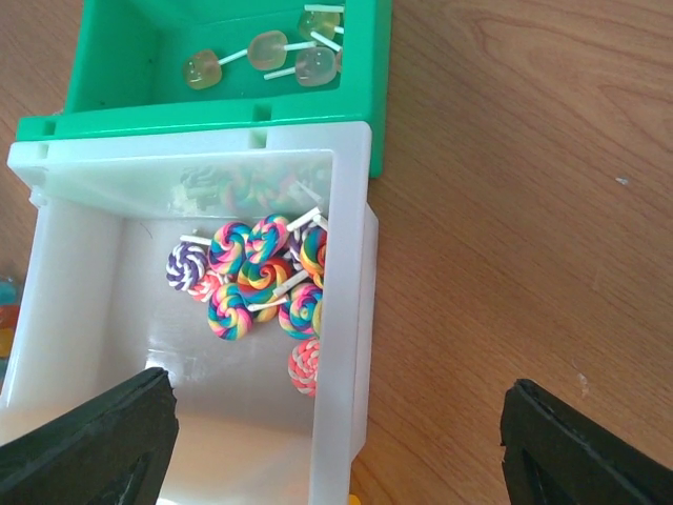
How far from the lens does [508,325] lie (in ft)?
0.569

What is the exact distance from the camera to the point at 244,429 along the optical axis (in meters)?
0.190

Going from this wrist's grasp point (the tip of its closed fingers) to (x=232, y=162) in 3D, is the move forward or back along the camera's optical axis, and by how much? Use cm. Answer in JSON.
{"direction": "forward", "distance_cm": 4.3}

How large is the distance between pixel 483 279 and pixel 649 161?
84mm

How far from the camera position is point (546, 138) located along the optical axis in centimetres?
18.4

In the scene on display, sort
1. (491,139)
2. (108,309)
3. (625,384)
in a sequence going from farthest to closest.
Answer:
(108,309) → (491,139) → (625,384)

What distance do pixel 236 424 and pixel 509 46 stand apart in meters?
0.222

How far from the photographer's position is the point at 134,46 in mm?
233

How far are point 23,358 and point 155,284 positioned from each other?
64 mm

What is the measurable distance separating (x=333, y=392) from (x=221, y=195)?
0.334 feet

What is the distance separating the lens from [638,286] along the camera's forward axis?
0.164 meters

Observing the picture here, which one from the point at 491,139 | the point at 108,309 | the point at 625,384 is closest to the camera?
the point at 625,384

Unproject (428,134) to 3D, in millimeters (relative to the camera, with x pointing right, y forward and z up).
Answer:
(44, 199, 57)

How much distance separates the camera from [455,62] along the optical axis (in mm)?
202

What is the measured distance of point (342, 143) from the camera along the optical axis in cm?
12.1

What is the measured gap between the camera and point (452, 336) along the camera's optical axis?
0.586 ft

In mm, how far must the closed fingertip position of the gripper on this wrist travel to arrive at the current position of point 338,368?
20

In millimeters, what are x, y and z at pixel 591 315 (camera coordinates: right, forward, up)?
(103, 166, -26)

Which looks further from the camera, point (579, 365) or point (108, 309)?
point (108, 309)

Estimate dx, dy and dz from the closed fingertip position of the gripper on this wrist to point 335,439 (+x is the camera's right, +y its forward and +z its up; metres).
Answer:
(-0.001, 0.018, -0.018)

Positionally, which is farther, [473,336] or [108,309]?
[108,309]

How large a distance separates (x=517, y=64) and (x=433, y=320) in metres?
0.127

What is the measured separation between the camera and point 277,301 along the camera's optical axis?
183 mm

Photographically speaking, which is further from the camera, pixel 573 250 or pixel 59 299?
pixel 59 299

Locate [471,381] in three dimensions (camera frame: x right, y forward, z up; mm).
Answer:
(57, 173, -55)

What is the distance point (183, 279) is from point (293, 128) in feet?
0.373

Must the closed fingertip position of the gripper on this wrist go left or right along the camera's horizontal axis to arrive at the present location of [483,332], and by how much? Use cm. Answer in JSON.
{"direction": "right", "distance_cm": 6.1}
